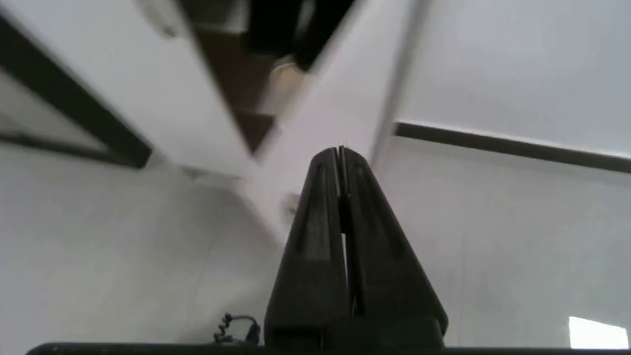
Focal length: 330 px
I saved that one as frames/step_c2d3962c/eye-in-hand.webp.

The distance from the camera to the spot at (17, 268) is 0.959 m.
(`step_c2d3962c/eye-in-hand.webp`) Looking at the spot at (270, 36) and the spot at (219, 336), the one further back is the spot at (219, 336).
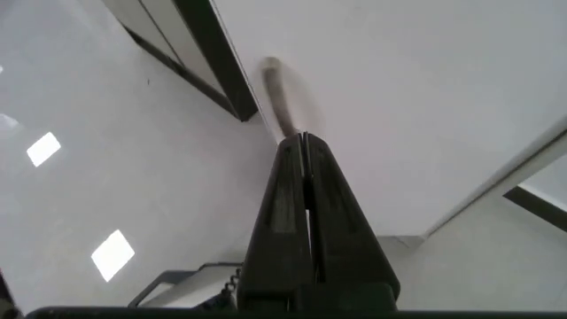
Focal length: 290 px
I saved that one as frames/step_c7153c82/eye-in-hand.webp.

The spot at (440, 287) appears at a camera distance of 0.678 m.
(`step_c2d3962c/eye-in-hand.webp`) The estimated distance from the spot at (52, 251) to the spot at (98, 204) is 0.187 m.
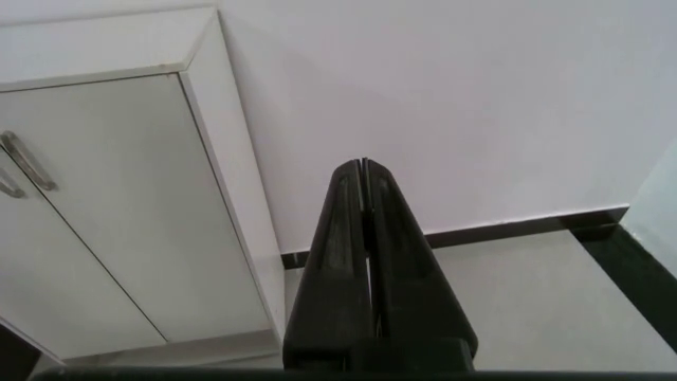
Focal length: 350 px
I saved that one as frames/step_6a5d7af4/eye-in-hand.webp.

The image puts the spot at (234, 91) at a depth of 0.687 m.
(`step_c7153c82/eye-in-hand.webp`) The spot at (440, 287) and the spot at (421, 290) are 0.044 m apart.
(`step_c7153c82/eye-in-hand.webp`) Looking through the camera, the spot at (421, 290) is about 0.688 m away.
